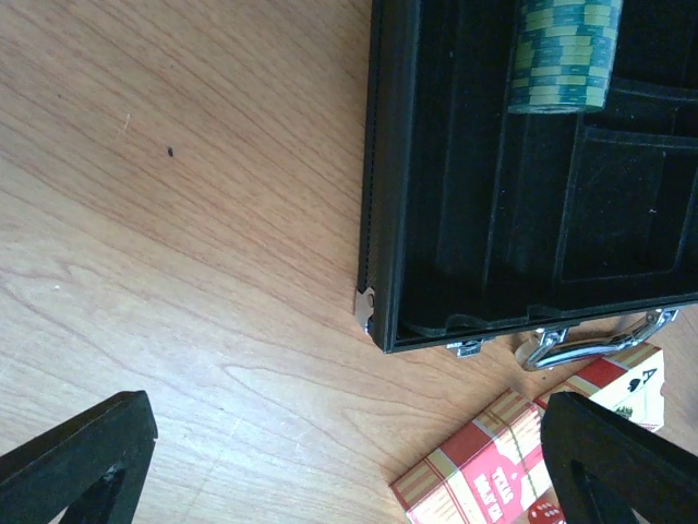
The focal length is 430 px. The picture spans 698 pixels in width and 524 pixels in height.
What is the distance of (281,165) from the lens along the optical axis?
6.50 inches

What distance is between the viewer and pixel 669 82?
232 millimetres

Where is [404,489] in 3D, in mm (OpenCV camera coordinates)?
(31, 118, 222)

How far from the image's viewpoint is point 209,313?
16.8 centimetres

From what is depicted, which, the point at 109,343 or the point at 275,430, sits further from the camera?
the point at 275,430

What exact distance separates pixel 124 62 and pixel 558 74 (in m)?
0.153

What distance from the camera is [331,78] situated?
16.5cm

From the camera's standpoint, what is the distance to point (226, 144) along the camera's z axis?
155 mm

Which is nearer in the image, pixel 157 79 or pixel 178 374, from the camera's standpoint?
pixel 157 79

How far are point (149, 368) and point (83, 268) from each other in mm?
45

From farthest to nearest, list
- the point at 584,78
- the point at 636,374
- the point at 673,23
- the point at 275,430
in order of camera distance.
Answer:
the point at 636,374, the point at 673,23, the point at 275,430, the point at 584,78

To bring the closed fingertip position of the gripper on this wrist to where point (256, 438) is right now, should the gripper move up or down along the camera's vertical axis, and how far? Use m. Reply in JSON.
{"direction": "down", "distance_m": 0.043}

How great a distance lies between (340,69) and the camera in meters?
0.165

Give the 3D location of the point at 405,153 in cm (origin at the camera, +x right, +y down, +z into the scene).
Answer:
(2.1, -3.8, 14.8)

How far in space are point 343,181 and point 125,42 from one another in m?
0.089

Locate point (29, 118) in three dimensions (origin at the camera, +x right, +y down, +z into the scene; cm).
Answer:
(-9.7, -4.5, 13.1)

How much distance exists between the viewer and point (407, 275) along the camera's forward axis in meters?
0.189

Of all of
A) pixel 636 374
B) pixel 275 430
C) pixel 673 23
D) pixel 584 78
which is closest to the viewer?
pixel 584 78

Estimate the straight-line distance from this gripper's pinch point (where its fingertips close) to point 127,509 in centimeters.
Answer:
4.8

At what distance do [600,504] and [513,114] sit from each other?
161 mm

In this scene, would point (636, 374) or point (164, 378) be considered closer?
point (164, 378)

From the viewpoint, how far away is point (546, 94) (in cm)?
16.2

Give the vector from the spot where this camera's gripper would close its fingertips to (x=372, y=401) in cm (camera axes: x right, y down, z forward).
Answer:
(1.3, 3.3, 11.5)

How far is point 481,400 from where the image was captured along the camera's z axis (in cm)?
24.1

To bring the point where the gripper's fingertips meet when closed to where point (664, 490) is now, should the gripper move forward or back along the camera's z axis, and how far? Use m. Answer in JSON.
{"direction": "back", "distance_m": 0.036}

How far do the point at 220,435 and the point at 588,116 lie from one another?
0.231 metres
